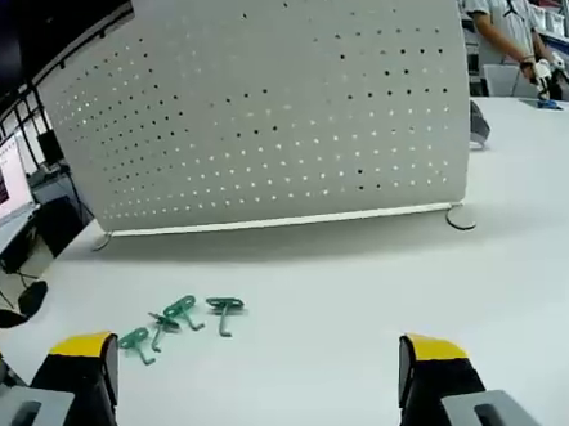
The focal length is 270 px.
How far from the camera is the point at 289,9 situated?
0.25 m

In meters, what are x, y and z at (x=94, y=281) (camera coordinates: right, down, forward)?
(-0.339, 0.126, 0.392)

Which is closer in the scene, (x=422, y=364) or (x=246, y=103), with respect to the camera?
(x=422, y=364)

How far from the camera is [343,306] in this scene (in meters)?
0.28

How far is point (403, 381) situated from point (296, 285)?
9.34 inches

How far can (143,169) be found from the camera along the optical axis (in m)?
0.41

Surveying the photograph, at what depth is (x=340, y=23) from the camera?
10.12 inches

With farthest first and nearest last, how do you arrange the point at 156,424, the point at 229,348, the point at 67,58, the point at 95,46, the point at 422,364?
the point at 67,58, the point at 95,46, the point at 229,348, the point at 156,424, the point at 422,364

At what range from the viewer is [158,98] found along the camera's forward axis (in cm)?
33.8

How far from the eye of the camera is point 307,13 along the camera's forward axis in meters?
0.26

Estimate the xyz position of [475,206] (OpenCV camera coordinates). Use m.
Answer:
(0.303, -0.009, 0.352)

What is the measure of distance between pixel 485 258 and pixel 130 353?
450 millimetres

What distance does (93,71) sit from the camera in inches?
12.46

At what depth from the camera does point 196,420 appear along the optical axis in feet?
0.61

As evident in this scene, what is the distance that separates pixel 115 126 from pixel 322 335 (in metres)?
0.43

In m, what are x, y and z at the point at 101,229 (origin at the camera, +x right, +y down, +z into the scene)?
(-0.456, 0.044, 0.568)

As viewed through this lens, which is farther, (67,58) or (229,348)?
(67,58)

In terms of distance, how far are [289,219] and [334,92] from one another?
206mm

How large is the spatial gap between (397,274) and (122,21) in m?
4.13

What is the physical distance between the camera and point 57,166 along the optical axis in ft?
6.90

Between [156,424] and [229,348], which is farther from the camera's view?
[229,348]

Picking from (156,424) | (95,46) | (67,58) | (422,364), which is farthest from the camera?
(67,58)

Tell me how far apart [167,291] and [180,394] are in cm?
16.5
